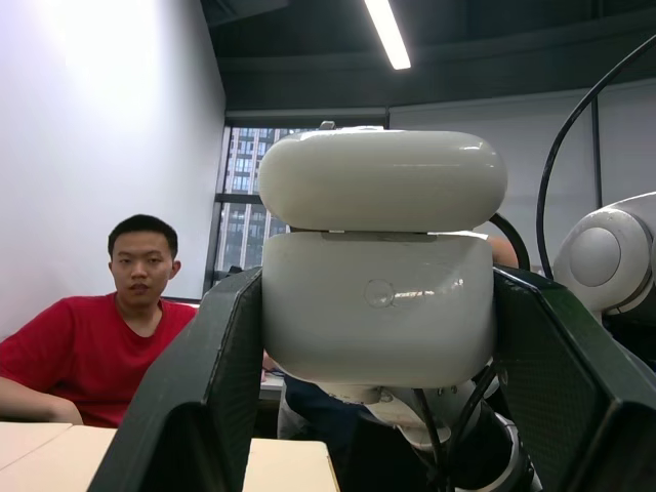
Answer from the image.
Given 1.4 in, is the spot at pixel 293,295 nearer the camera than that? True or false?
False
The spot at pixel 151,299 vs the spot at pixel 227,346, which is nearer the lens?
The spot at pixel 227,346
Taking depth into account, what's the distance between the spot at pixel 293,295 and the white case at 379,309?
0.7 in
